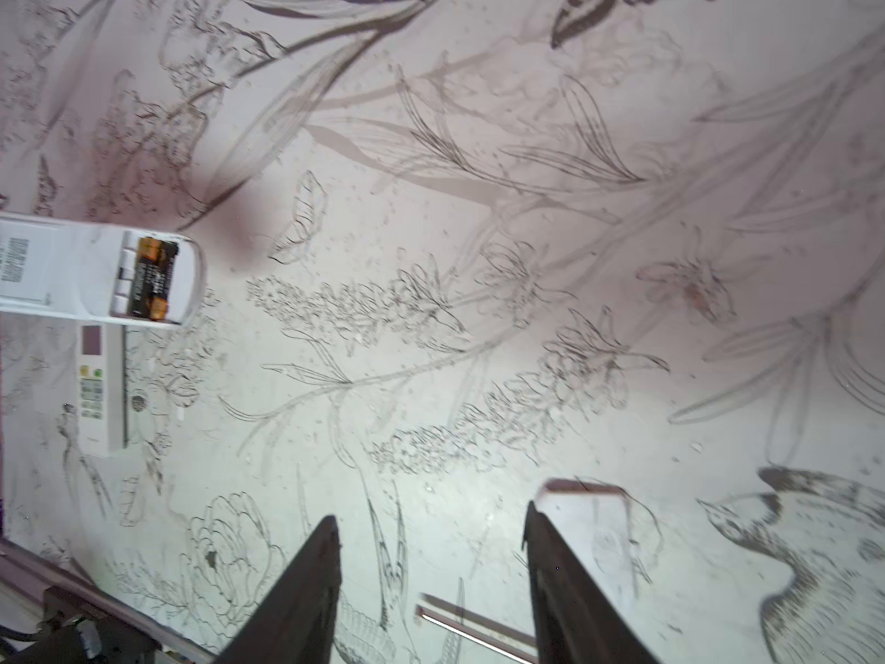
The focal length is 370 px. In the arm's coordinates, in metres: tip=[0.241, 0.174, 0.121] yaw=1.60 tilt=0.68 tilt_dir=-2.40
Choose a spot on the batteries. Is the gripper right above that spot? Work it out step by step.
Batteries: at (148, 278)
Going straight down, the gripper lands at: (528, 432)
Gap right in the picture ≈ -0.201 m
Gap up in the picture ≈ 0.079 m
Picture right, in the arm's axes = (cos(yaw), sin(yaw)) = (cos(1.60), sin(1.60)) = (-0.029, 1.000)
Picture up, in the arm's axes = (-sin(yaw), cos(yaw)) = (-1.000, -0.029)
Move = gap right × picture right + gap up × picture up = -0.201 × (-0.029, 1.000) + 0.079 × (-1.000, -0.029) = (-0.073, -0.203) m
Goal = tip + move = (0.241, 0.174) + (-0.073, -0.203) = (0.168, -0.029) m
Length of the move = √((-0.073)² + (-0.203)²) = 0.216 m
Lined up (within 0.02 m)? 0.216 ≥ 0.02, so no
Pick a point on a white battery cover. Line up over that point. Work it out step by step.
White battery cover: at (588, 535)
Going straight down, the gripper lands at: (528, 432)
Gap right in the picture ≈ 0.029 m
Gap up in the picture ≈ -0.044 m
Picture right, in the arm's axes = (cos(yaw), sin(yaw)) = (cos(1.60), sin(1.60)) = (-0.029, 1.000)
Picture up, in the arm's axes = (-sin(yaw), cos(yaw)) = (-1.000, -0.029)
Move = gap right × picture right + gap up × picture up = 0.029 × (-0.029, 1.000) + (-0.044) × (-1.000, -0.029) = (0.043, 0.030) m
Goal = tip + move = (0.241, 0.174) + (0.043, 0.030) = (0.284, 0.204) m
Length of the move = √(0.043² + 0.030²) = 0.052 m
Already lined up (within 0.02 m)? 0.052 ≥ 0.02, so no
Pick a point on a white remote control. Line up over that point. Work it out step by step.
White remote control: at (53, 270)
Going straight down, the gripper lands at: (528, 432)
Gap right in the picture ≈ -0.248 m
Gap up in the picture ≈ 0.083 m
Picture right, in the arm's axes = (cos(yaw), sin(yaw)) = (cos(1.60), sin(1.60)) = (-0.029, 1.000)
Picture up, in the arm's axes = (-sin(yaw), cos(yaw)) = (-1.000, -0.029)
Move = gap right × picture right + gap up × picture up = -0.248 × (-0.029, 1.000) + 0.083 × (-1.000, -0.029) = (-0.076, -0.250) m
Goal = tip + move = (0.241, 0.174) + (-0.076, -0.250) = (0.165, -0.076) m
Length of the move = √((-0.076)² + (-0.250)²) = 0.261 m
Already lined up (within 0.02 m)? 0.261 ≥ 0.02, so no
